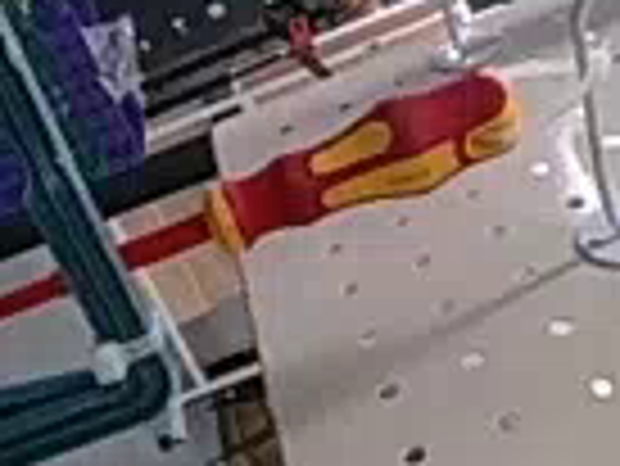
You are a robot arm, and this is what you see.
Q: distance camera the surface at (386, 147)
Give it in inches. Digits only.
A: 12.0
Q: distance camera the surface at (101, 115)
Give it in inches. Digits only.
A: 96.9
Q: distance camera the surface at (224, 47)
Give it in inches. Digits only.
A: 131.9
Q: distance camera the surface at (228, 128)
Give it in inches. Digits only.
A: 20.7
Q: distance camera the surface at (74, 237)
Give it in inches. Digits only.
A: 8.0
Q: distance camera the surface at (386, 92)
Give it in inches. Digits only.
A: 19.3
